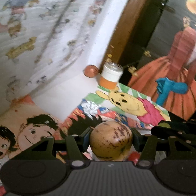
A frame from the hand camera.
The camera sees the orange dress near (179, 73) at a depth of 26.3 inches.
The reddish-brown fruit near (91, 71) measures 2.6 inches across.
